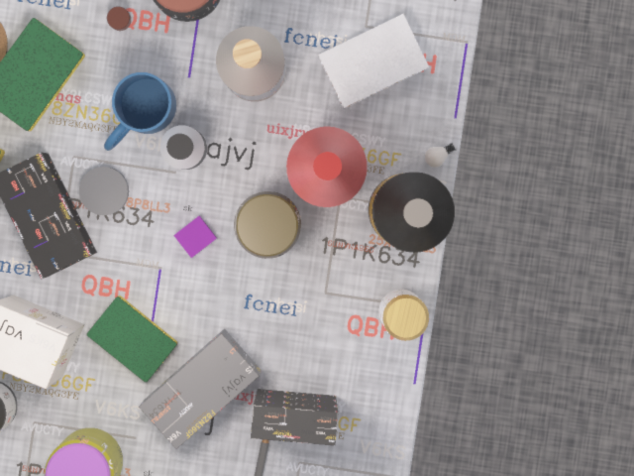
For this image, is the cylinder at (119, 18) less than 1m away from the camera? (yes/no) No
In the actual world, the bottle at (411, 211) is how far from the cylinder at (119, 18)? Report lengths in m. 0.49m
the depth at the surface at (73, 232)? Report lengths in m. 2.38m
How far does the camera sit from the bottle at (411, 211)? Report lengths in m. 2.14m
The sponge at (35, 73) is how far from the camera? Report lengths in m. 2.42m
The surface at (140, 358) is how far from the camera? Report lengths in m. 2.43m
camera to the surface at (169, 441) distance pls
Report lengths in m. 2.38m
